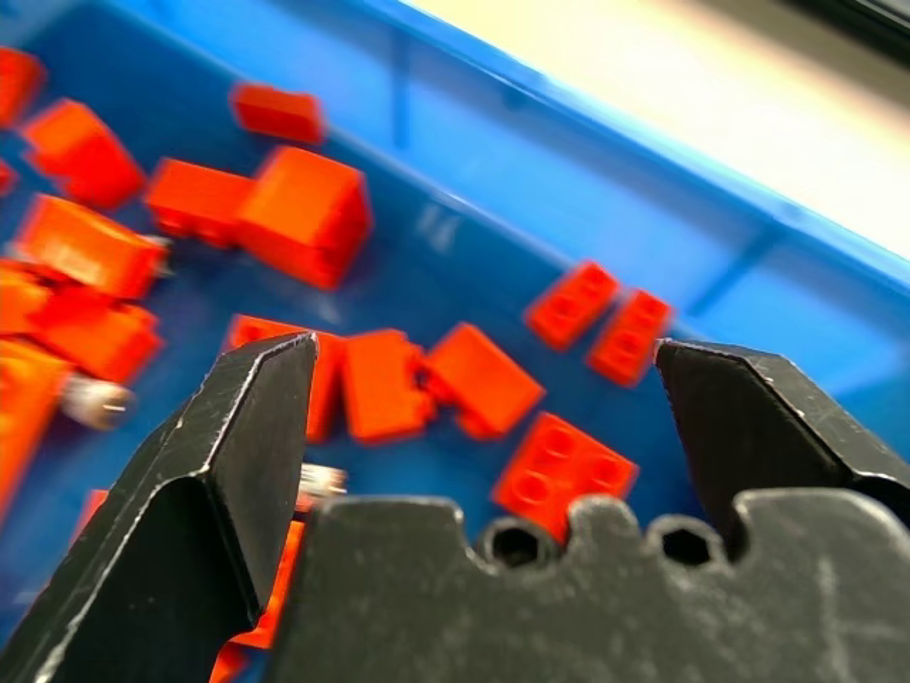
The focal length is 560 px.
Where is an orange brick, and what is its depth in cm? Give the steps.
Pixel: (472, 376)
Edges: (439, 344), (517, 422)
Size in pixels = √((517 - 439)² + (422 - 344)²) = 110 px
Real size ≈ 3.2 cm
Distance from the camera = focal length · real size / size in pixels = 560 · 3.2 / 110 = 16.3 cm
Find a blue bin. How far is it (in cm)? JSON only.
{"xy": [506, 178], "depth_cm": 17.2}
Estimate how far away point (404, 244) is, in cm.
19.5
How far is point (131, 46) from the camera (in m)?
0.223
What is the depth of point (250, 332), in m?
0.165
